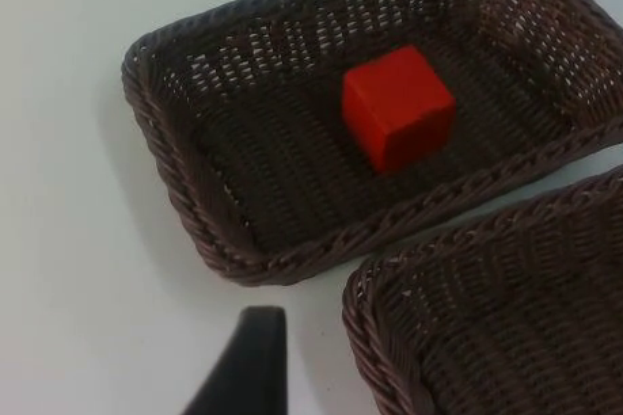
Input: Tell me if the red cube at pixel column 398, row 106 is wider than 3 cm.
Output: yes
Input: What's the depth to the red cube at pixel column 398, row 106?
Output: The estimated depth of the red cube at pixel column 398, row 106 from the camera is 485 mm.
